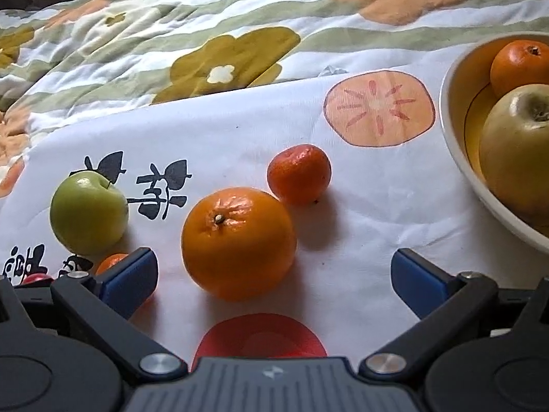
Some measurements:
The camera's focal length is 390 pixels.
[request] A vertical line starts at the photo's centre and slides sideways. To cross the cream bowl at (463, 154) before reaching a side edge, which way should it slide, right or left?
(A) left
(B) right
[reply] (B)
[request] Where would you grab the yellow-brown apple, its left or right side, to pull it in toward the middle of the image?
(A) right
(B) left
[reply] (B)
[request] If you cropped inward from the left edge of this photo, which would be cut off first, the large orange at (239, 244) or the yellow-brown apple?
(A) the large orange
(B) the yellow-brown apple
[reply] (A)
[request] If the photo is revealed on screen with a downward wipe, which of the large orange at (239, 244) or the yellow-brown apple shows up first?
(A) the yellow-brown apple
(B) the large orange
[reply] (A)
[request] Pushing the cream bowl at (463, 154) leftward: does that bring it nearer the image centre?
(A) no
(B) yes
[reply] (B)
